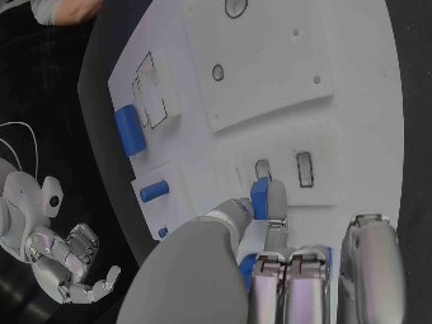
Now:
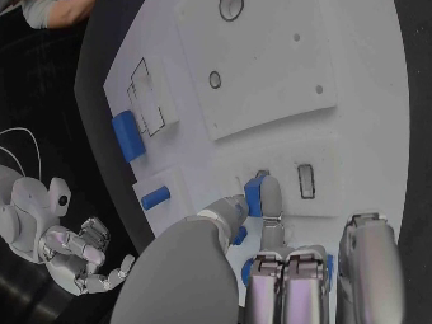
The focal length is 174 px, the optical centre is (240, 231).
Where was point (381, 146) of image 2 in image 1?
[377, 134]
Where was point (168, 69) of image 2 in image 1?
[173, 64]
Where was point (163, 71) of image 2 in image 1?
[168, 66]
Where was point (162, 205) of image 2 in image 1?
[159, 199]
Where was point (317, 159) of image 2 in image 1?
[315, 147]
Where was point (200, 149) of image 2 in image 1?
[200, 142]
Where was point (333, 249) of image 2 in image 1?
[333, 242]
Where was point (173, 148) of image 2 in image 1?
[174, 141]
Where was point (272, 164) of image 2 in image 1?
[271, 154]
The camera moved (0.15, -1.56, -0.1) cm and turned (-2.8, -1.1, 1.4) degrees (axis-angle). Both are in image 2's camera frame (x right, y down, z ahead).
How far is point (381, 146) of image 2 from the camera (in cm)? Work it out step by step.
In image 1: (377, 134)
Lens distortion: too large to triangulate
Depth by eye ≈ 8.9 cm
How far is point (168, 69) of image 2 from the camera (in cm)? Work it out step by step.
In image 1: (173, 64)
Lens distortion: too large to triangulate
Depth by eye ≈ 14.6 cm
